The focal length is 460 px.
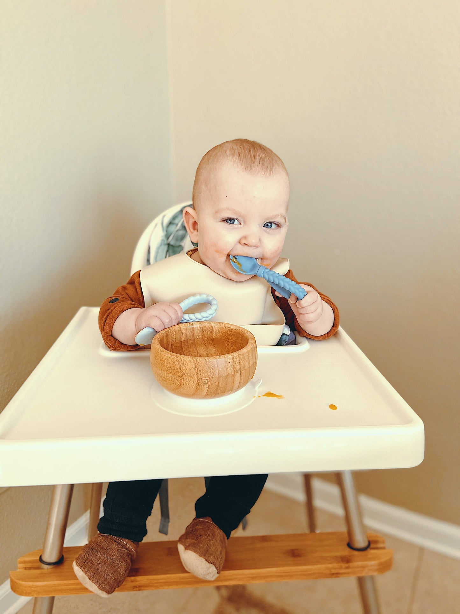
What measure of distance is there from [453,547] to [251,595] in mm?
574

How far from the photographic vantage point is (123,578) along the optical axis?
2.19 ft

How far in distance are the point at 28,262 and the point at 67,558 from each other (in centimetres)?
61

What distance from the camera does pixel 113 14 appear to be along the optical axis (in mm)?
1168

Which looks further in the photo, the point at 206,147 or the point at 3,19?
the point at 206,147

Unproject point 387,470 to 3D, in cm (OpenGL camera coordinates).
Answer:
(46, -47, -133)

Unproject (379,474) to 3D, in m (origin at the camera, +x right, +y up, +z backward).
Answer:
(0.44, -0.49, -1.35)

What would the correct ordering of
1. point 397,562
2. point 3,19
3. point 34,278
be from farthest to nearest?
point 397,562 > point 34,278 > point 3,19

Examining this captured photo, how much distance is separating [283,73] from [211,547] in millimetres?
1140

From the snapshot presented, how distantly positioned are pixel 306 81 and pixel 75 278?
79 centimetres

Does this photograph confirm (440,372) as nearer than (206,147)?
Yes

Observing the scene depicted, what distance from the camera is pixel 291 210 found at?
4.33ft

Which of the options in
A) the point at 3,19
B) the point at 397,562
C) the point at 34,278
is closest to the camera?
the point at 3,19

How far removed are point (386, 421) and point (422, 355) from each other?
737 millimetres

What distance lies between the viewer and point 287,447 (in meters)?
0.50

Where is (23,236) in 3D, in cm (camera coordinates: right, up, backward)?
(-45, 15, -100)

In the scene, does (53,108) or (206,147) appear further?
(206,147)

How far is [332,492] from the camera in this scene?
144 cm

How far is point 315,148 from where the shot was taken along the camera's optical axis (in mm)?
1235

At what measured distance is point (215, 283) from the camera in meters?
0.78

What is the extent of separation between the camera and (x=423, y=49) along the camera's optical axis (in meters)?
1.04

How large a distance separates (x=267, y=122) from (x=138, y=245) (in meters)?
0.57

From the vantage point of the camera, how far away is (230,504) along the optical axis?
76cm
